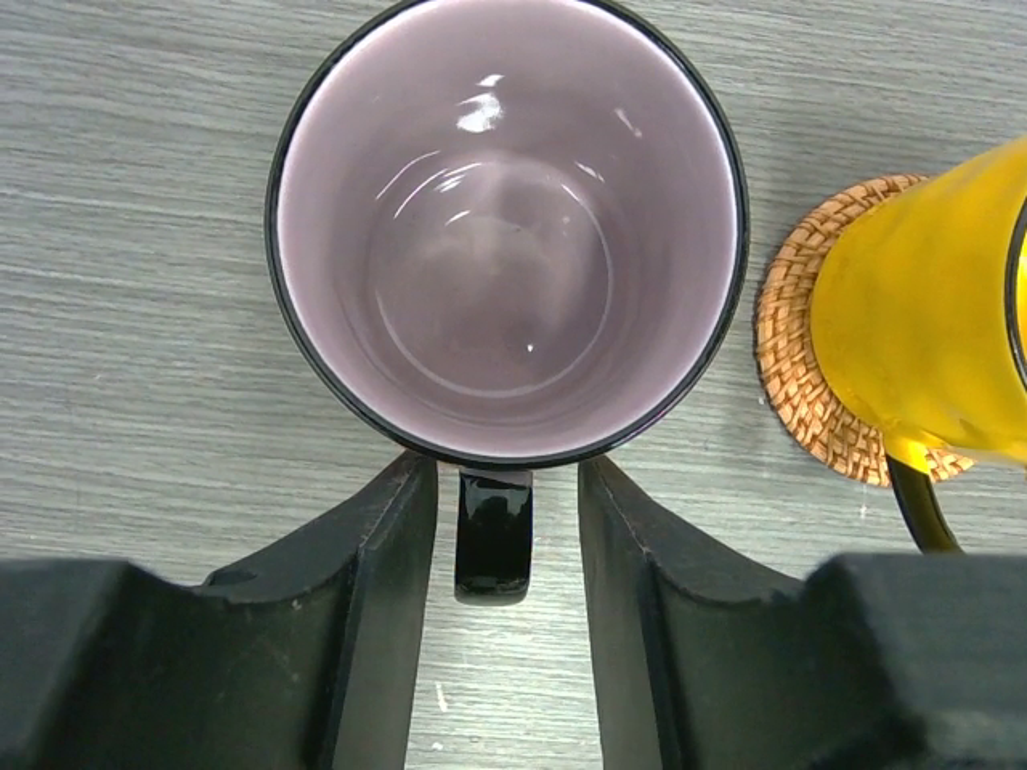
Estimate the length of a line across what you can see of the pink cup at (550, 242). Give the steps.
True span ≈ 8.6 cm
Edge pixels: (327, 384), (730, 129)
Span in the image = √((730 - 327)² + (384 - 129)²) = 477 px
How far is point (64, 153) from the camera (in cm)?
19.5
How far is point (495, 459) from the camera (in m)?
0.114
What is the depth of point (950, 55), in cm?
21.6
